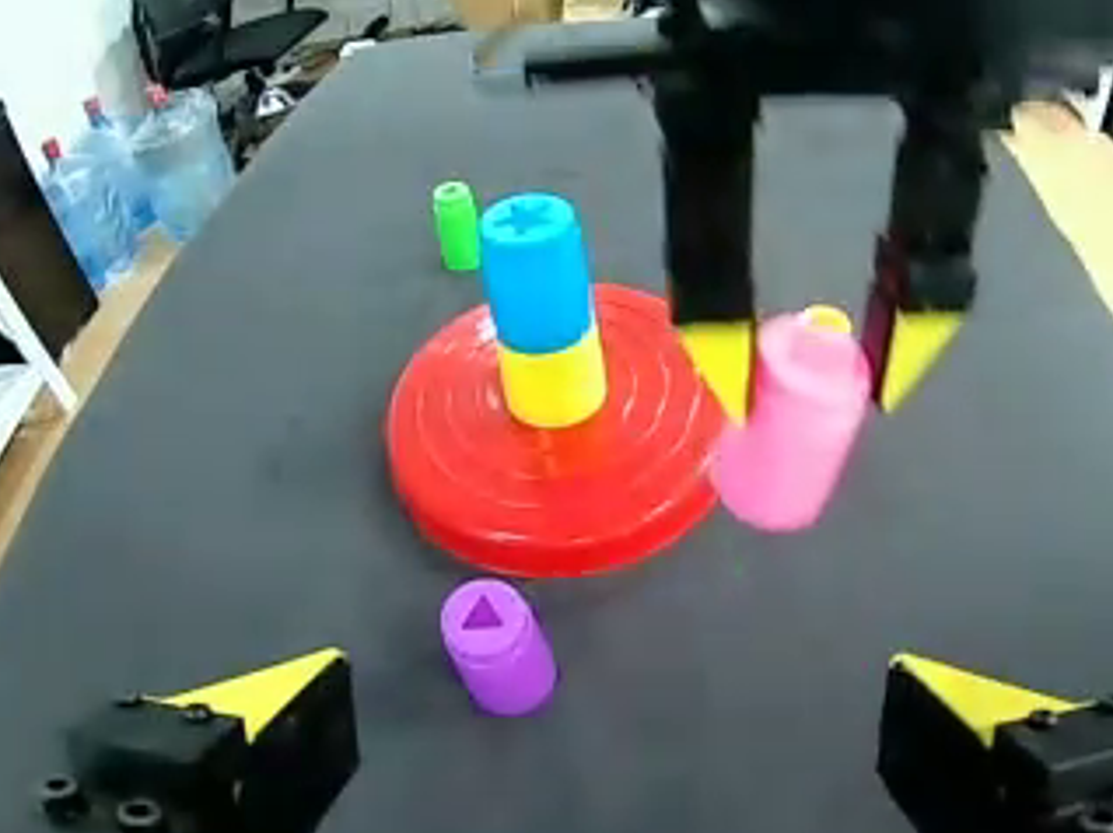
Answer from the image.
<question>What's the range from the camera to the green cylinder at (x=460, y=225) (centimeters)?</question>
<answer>44.2 cm</answer>
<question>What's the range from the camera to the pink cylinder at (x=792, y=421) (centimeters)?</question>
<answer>19.8 cm</answer>
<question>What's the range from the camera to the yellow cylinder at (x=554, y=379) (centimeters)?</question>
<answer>31.7 cm</answer>
